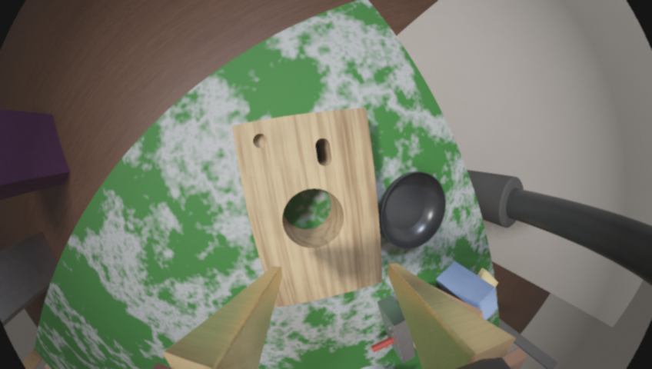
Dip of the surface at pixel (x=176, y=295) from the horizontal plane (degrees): 0
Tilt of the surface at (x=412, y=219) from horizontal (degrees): 0
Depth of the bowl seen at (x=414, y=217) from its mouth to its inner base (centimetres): 2.1
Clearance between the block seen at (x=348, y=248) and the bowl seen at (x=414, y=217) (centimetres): 1.2
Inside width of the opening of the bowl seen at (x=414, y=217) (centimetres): 8.6
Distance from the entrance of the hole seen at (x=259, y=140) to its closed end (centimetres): 0.6
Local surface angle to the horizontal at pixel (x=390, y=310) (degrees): 90
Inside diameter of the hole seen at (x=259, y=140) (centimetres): 1.1
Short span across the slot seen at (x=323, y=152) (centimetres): 1.2
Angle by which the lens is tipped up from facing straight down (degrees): 14
